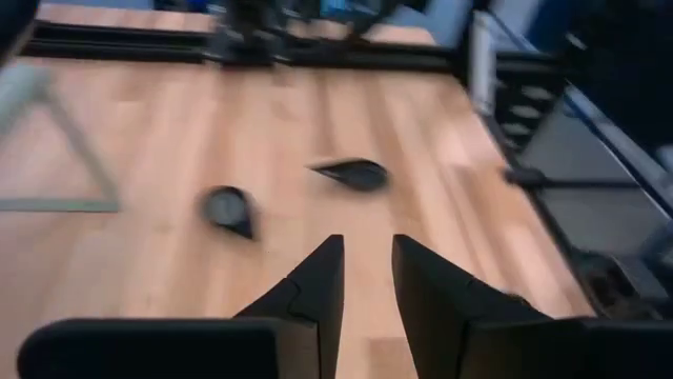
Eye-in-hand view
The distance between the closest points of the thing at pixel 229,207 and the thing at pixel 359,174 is 8 centimeters.
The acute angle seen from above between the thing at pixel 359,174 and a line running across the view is 3 degrees.
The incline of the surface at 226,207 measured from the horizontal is 8 degrees.
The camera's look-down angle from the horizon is 48 degrees.
